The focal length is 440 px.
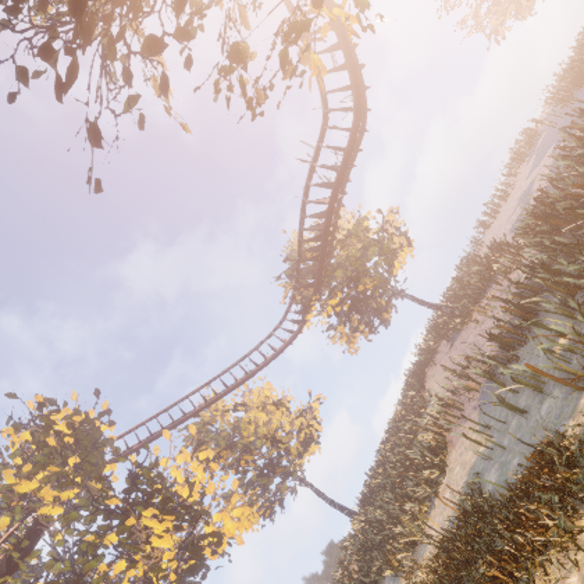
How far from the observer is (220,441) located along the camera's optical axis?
27753 mm

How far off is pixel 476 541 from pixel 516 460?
1.91m

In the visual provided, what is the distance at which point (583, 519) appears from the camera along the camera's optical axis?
6.02m

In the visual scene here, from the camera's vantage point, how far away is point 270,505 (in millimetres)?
30849

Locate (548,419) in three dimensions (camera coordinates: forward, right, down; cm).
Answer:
(924, 501, 260)

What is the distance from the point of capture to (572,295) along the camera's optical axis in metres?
11.4

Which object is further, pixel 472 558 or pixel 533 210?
pixel 533 210

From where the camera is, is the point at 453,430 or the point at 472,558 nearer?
the point at 472,558

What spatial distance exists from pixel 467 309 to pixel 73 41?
74.6 ft

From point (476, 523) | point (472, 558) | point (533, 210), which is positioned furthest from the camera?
point (533, 210)

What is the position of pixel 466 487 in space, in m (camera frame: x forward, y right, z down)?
(11.81, 4.51, 5.21)

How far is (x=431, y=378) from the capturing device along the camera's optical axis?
28.2 m

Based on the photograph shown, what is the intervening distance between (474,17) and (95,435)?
51.8 meters

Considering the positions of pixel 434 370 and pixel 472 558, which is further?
pixel 434 370

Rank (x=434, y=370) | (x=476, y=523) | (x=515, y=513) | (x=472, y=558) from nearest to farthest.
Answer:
1. (x=515, y=513)
2. (x=472, y=558)
3. (x=476, y=523)
4. (x=434, y=370)

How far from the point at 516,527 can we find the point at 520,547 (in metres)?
0.45

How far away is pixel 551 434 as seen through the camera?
872 centimetres

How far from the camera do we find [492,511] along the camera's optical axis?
8859 mm

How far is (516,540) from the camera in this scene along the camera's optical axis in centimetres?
734

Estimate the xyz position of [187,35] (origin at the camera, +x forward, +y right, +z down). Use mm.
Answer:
(7492, -1753, -4074)

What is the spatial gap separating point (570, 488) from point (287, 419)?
23.4m

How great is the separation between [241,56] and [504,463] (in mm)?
10370

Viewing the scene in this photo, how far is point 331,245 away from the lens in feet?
89.2
